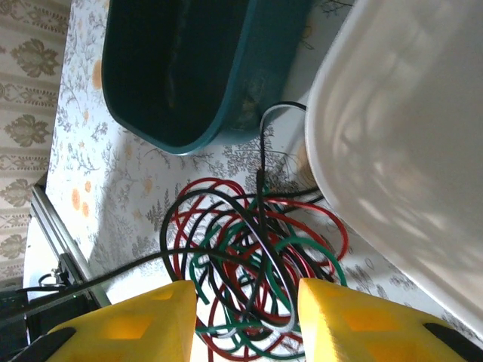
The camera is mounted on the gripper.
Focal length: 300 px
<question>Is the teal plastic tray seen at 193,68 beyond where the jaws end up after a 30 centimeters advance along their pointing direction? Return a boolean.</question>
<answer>false</answer>
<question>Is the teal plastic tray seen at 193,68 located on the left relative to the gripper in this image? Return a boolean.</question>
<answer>true</answer>
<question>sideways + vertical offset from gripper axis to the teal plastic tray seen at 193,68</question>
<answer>left by 4.5 centimeters / up by 5.1 centimeters</answer>
